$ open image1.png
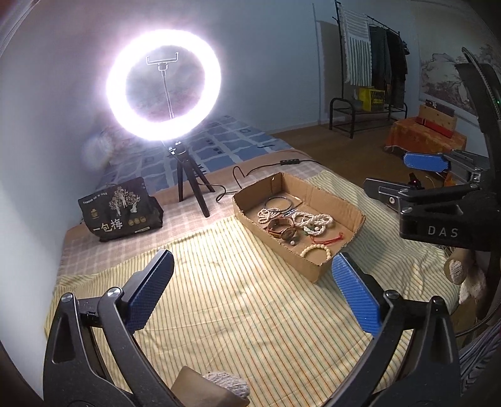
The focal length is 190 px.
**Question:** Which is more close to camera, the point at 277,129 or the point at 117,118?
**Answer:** The point at 117,118.

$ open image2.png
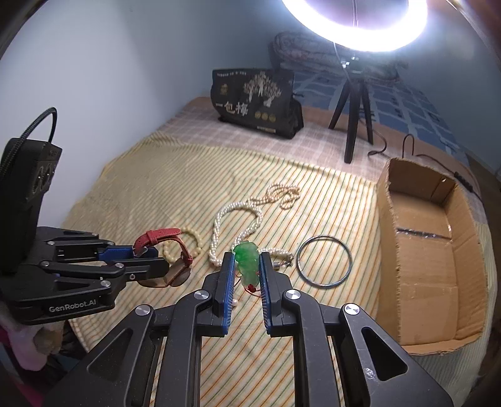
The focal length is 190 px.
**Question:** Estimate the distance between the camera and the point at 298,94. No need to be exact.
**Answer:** 0.57 m.

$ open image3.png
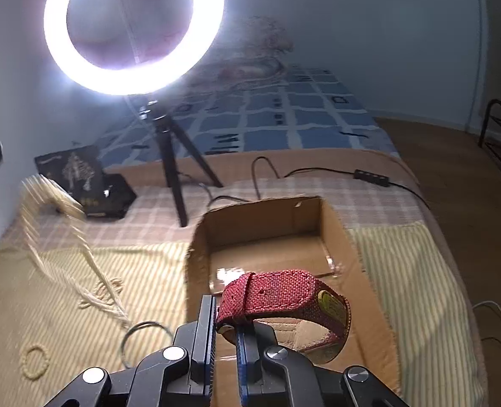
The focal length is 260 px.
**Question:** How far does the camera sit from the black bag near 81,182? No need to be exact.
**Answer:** 0.41 m.

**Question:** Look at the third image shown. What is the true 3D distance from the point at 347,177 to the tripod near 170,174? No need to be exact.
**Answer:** 0.31 m.

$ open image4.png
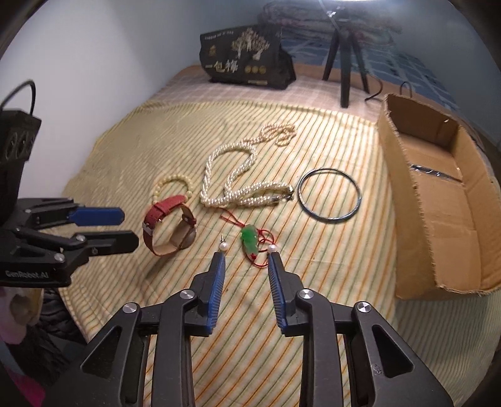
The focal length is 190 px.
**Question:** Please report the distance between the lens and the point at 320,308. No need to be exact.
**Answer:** 0.07 m.

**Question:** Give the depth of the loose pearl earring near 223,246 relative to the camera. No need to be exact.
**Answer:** 0.18 m.

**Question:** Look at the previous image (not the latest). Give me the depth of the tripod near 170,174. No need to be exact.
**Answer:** 0.39 m.

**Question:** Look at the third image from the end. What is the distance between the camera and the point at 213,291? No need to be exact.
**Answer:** 0.09 m.

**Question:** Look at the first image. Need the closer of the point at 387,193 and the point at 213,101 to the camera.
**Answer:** The point at 387,193.

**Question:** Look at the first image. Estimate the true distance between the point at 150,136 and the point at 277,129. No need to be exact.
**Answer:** 1.75 m.

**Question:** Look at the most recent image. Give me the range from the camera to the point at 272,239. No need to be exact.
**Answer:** 0.18 m.

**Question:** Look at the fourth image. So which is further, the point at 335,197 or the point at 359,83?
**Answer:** The point at 359,83.

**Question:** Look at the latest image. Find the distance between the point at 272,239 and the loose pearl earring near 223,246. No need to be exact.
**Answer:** 0.05 m.

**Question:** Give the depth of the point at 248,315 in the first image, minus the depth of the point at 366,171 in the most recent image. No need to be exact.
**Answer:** 0.08 m.

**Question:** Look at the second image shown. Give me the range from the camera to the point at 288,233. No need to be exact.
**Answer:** 0.25 m.

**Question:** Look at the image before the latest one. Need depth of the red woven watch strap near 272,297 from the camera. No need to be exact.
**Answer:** 0.08 m.

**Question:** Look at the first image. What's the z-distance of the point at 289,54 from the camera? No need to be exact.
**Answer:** 1.52 m.

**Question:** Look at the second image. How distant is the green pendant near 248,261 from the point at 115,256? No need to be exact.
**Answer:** 0.12 m.

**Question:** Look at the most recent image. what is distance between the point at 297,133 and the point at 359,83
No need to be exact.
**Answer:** 0.28 m.

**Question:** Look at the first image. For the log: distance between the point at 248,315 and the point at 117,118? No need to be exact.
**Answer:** 0.46 m.

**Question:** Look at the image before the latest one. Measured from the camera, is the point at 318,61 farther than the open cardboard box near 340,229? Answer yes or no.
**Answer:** Yes.

